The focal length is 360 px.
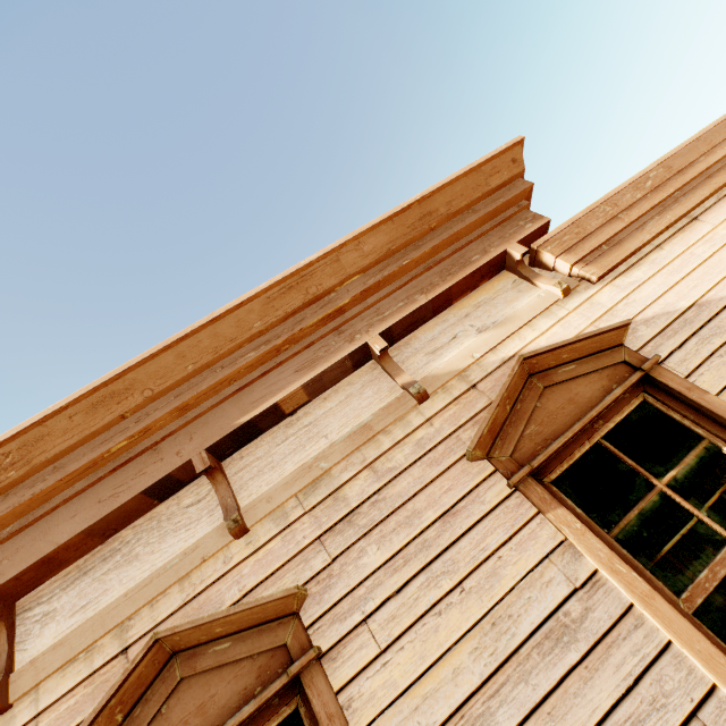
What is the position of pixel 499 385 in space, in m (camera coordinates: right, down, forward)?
(0.92, 0.15, 2.44)

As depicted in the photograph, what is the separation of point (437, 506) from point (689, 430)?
1545mm

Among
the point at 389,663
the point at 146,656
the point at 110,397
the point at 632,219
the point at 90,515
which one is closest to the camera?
the point at 389,663

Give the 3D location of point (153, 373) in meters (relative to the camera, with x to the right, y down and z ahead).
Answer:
(-1.43, 0.07, 2.47)

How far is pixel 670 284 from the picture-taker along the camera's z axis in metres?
2.65

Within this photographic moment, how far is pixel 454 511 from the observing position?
2.02 m

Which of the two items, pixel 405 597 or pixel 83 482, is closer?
pixel 405 597

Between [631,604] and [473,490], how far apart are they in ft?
2.64

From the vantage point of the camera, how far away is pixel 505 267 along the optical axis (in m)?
3.08

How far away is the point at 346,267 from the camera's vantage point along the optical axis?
2.81 metres

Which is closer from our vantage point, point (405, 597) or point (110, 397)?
point (405, 597)

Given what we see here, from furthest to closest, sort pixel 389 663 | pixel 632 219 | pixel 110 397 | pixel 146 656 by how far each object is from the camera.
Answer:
pixel 632 219 > pixel 110 397 > pixel 146 656 > pixel 389 663

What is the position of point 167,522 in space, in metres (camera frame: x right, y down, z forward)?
(-1.26, 1.02, 2.33)

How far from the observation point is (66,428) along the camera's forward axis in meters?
2.34

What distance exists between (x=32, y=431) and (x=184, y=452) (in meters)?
0.95

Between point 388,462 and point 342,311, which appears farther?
point 342,311

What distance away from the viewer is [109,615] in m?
2.03

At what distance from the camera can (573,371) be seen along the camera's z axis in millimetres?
2357

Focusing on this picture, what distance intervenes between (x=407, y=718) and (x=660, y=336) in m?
2.61

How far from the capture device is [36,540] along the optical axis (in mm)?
2191

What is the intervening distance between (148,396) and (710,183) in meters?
4.83

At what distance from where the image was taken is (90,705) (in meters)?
1.82

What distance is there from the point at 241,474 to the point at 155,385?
84 centimetres
